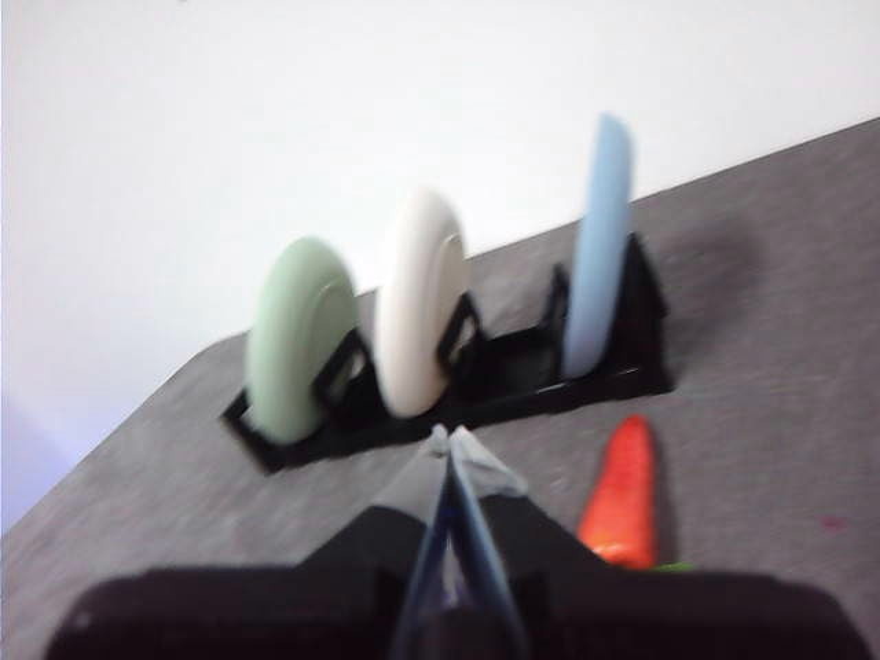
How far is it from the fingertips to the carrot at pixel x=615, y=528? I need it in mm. 221
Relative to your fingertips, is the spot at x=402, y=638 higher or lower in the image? lower
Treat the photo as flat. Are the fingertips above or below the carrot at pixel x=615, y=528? above
